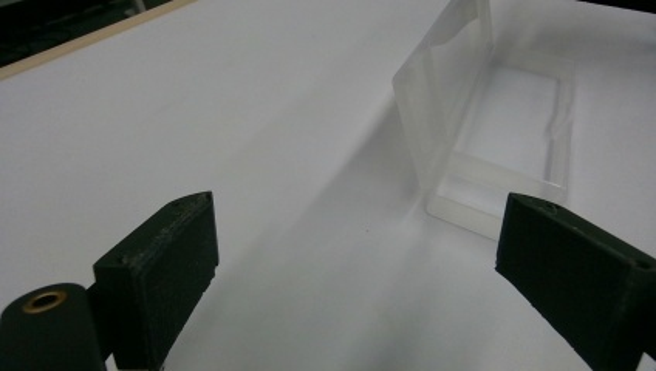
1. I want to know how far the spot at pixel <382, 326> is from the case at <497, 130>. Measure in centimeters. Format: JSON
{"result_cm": 18.4}
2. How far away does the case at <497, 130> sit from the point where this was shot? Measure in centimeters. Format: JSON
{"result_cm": 26.4}
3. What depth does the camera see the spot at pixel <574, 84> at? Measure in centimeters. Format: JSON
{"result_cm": 30.8}
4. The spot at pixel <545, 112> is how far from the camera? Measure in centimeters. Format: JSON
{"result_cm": 28.0}
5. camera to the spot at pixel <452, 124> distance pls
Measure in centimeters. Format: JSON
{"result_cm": 23.8}
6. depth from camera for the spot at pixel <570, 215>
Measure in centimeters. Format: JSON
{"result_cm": 8.1}
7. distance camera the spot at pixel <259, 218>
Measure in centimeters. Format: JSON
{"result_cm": 20.9}
